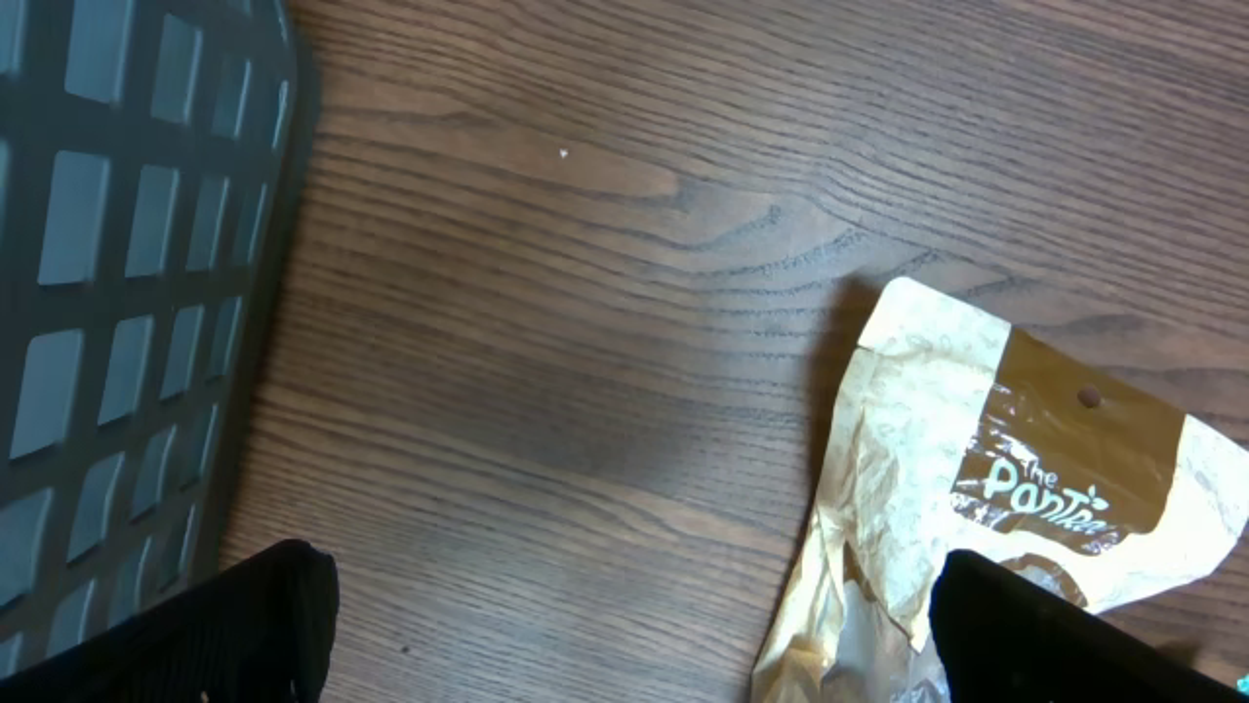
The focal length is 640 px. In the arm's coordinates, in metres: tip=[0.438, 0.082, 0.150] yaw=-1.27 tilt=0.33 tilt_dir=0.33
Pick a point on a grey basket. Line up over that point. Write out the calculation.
Grey basket: pixel (149, 88)
Where the gripper would land: (627, 389)
Gap right in the picture ≈ -0.102 m
Gap up in the picture ≈ 0.083 m
Picture right, in the arm's axes = (cos(yaw), sin(yaw)) = (cos(-1.27), sin(-1.27)) = (0.296, -0.955)
Picture up, in the arm's axes = (-sin(yaw), cos(yaw)) = (0.955, 0.296)
Move = gap right × picture right + gap up × picture up = -0.102 × (0.296, -0.955) + 0.083 × (0.955, 0.296) = (0.049, 0.122) m
Target = tip + move = (0.438, 0.082) + (0.049, 0.122) = (0.487, 0.204) m
Length of the move = √(0.049² + 0.122²) = 0.131 m
Lined up before moving (within 0.02 m)? 0.131 ≥ 0.02, so no
